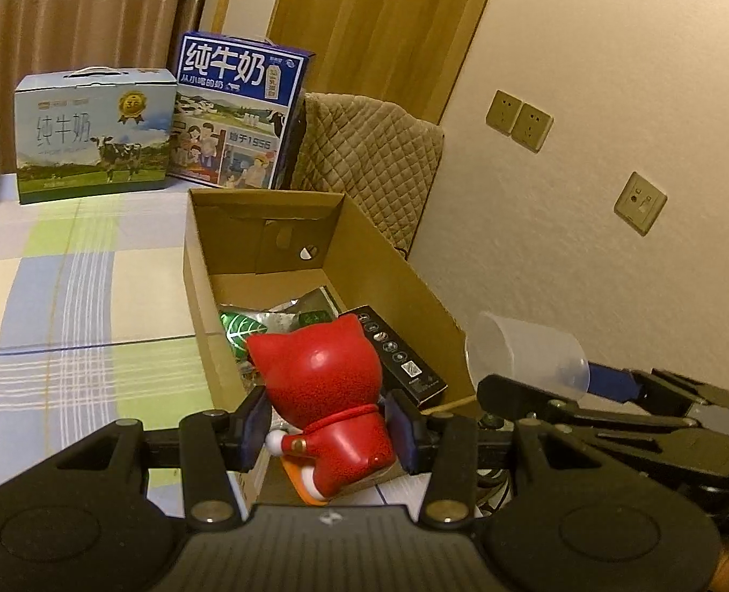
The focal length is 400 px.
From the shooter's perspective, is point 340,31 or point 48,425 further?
point 340,31

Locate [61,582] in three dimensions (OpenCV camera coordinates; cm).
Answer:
(-4.1, 4.0, 3.3)

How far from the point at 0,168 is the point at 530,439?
5.726 ft

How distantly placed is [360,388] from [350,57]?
2.639 feet

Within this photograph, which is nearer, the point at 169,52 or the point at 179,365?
the point at 179,365

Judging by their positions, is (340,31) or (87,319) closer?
(87,319)

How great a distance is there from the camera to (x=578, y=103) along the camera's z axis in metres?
0.664

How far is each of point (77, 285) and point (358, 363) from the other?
1.472ft

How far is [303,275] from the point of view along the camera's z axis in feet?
1.883

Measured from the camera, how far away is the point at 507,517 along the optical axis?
5.7 centimetres

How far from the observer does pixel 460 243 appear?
0.987m

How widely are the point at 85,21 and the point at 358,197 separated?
120.7cm

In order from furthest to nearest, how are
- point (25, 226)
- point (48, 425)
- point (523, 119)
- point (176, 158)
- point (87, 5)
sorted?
1. point (87, 5)
2. point (523, 119)
3. point (176, 158)
4. point (25, 226)
5. point (48, 425)

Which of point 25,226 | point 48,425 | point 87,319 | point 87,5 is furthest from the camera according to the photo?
point 87,5

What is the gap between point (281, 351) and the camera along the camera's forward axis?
146mm

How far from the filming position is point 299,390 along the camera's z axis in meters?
0.135

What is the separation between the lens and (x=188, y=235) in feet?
1.328

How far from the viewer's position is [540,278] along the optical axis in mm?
808

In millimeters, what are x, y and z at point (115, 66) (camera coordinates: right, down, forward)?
(-866, -830, 1056)

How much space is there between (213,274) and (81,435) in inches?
11.12

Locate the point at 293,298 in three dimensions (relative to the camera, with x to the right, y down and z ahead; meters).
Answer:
(-0.095, 0.003, 0.532)

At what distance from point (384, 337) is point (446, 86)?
2.575 feet

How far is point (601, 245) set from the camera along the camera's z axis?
0.682m
